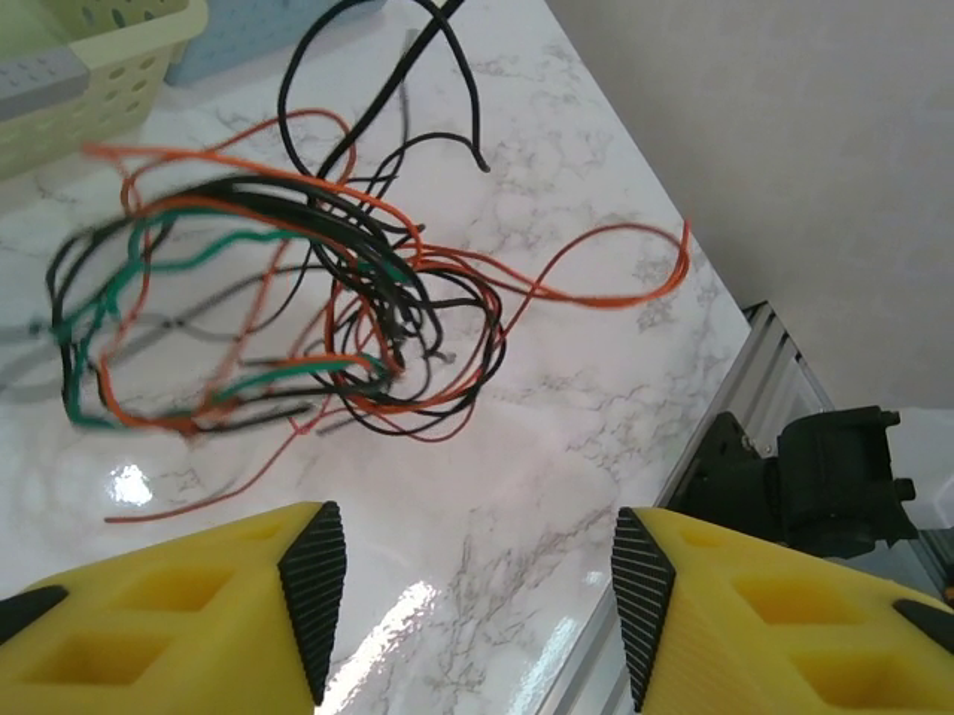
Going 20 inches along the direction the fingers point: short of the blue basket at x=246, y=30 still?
no

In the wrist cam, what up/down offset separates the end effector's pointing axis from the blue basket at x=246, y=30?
I'd say 2.9 inches up.

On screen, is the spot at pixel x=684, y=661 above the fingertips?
No.

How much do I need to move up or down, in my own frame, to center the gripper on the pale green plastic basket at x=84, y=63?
It's 2.5 inches up.

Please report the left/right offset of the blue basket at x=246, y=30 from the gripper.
4.9 inches left or so.

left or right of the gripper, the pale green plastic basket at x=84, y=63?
Left, as far as I can tell.

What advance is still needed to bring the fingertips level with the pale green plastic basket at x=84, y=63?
6.0 inches.

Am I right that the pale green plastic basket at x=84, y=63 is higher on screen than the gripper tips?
Yes.

